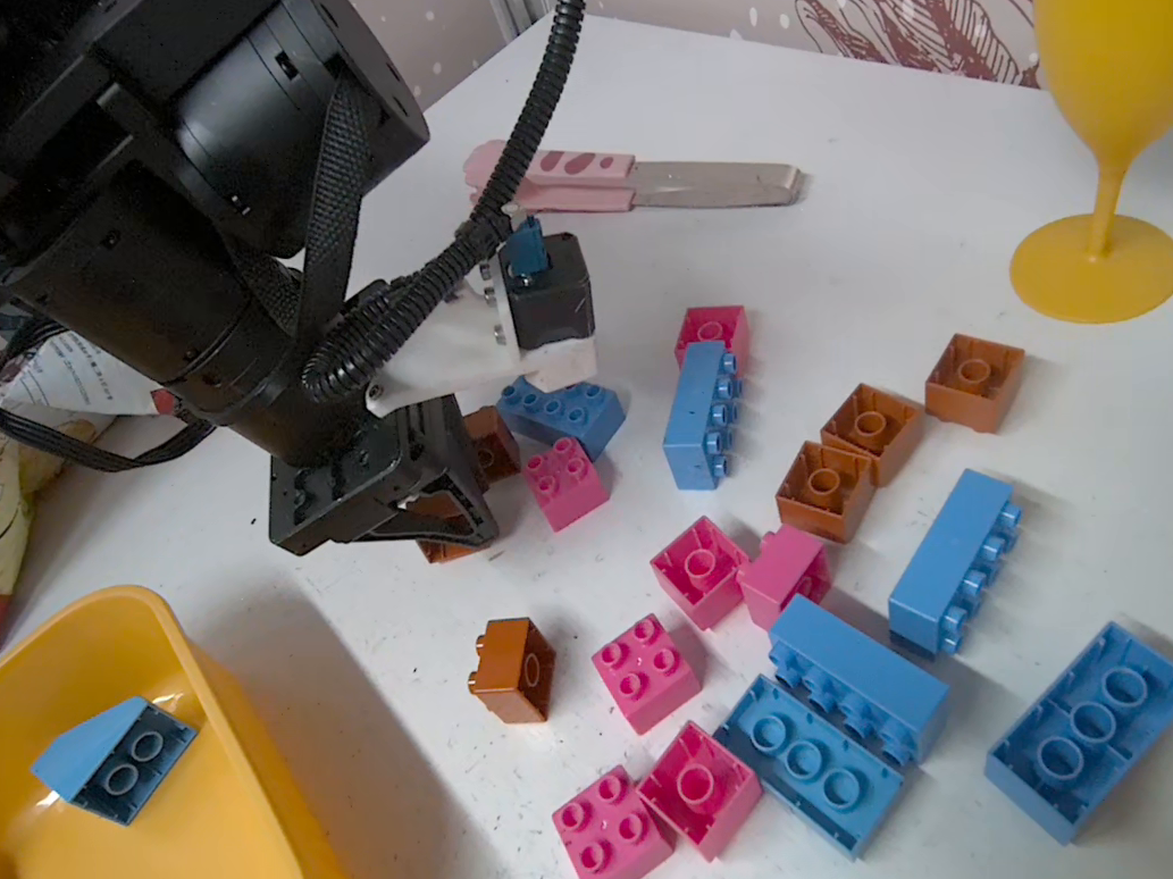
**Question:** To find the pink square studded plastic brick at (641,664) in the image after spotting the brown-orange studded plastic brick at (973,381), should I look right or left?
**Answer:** Left

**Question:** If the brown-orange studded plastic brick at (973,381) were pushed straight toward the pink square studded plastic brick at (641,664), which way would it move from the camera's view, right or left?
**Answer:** Left

